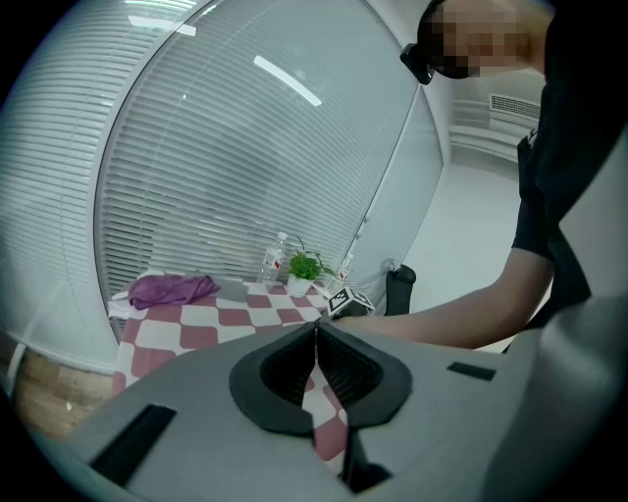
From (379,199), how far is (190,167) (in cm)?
93.3

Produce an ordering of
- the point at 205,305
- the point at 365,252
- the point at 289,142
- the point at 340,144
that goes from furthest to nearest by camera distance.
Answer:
the point at 365,252 → the point at 340,144 → the point at 289,142 → the point at 205,305

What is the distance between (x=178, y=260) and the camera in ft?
1.265

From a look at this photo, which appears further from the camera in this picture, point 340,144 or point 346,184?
point 346,184

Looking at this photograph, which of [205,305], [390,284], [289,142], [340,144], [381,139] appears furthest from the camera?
[390,284]

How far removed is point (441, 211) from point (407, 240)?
0.586 metres

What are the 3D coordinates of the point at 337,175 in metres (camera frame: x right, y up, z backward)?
(0.101, 0.334, -0.615)

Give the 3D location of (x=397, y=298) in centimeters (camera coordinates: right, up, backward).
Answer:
(87.3, -50.3, -138.8)

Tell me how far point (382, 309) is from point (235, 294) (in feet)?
6.002

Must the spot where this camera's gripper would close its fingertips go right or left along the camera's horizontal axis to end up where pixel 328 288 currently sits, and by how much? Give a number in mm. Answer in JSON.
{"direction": "right", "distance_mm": 62}

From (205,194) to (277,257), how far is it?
30.4cm

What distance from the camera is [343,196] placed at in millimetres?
690

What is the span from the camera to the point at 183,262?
399 millimetres

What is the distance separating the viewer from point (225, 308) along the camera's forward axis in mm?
366

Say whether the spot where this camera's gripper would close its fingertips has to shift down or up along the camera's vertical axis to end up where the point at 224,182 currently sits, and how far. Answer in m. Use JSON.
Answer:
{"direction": "up", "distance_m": 0.263}

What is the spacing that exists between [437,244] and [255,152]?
1.872m

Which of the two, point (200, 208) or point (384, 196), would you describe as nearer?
point (200, 208)

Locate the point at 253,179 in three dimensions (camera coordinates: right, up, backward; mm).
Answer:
(-200, 234, -440)

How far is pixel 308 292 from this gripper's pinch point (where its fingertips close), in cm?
57.7

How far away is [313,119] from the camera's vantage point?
44.3cm

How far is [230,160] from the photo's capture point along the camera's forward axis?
1.222 feet

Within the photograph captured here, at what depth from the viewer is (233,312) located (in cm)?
36.8

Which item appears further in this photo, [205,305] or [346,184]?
[346,184]

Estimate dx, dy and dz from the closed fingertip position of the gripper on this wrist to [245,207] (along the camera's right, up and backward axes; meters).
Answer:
(-0.240, 0.200, -0.354)

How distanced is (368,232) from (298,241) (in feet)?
1.693

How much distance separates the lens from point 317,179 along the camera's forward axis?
0.573 metres

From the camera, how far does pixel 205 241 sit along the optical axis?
1.394ft
